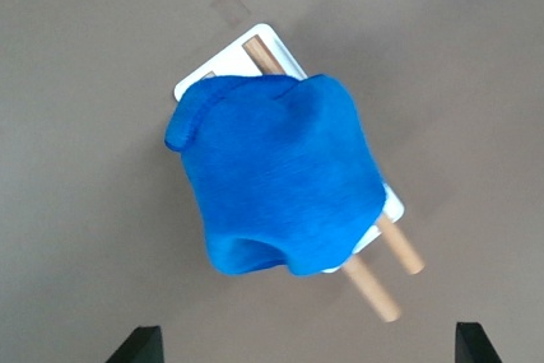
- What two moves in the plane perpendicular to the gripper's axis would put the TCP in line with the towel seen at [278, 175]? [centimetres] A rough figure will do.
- Left by 3 centimetres, up by 3 centimetres
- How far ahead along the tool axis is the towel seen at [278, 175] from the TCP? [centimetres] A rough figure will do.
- About 14 centimetres
